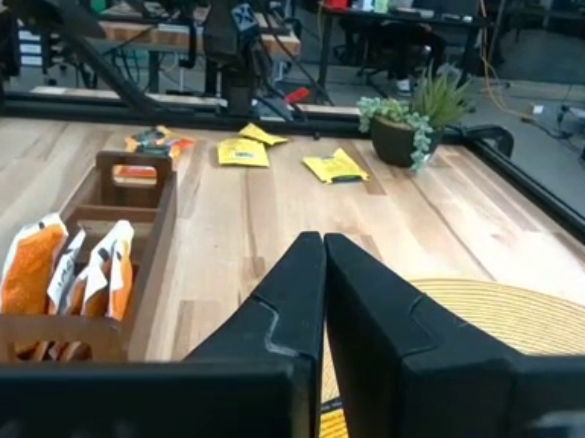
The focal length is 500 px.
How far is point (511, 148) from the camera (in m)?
0.78
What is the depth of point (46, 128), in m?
0.69
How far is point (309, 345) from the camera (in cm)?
6.1
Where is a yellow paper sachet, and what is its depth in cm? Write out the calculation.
Pixel: (237, 149)
Endpoints: (218, 152), (265, 152)
Apparent span = 265 - 218 = 47 px
Physical span: about 6.2 cm
Depth = focal length * physical span / apparent span = 500 * 6.2 / 47 = 66.0 cm
